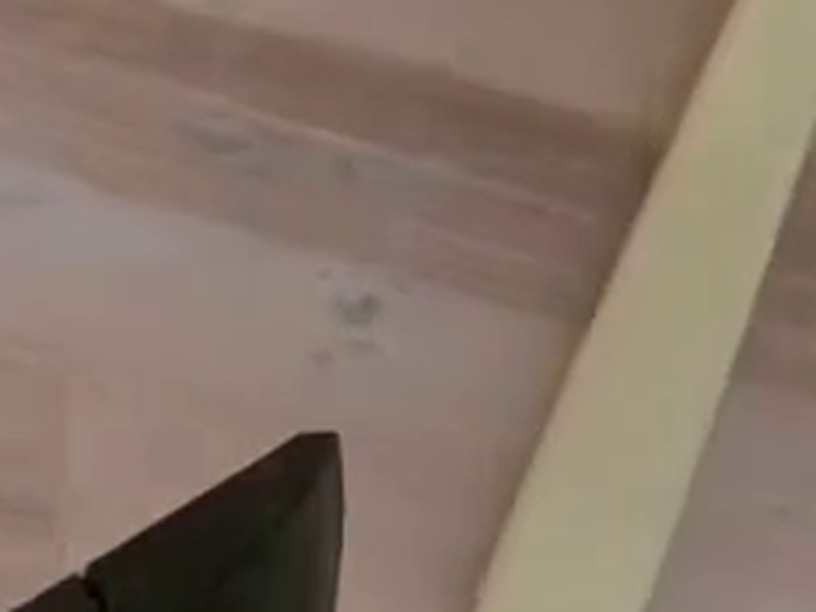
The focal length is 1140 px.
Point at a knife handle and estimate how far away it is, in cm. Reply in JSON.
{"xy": [590, 533], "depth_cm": 14.6}
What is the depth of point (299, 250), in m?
0.143
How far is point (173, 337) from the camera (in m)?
0.151
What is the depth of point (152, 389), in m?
0.155
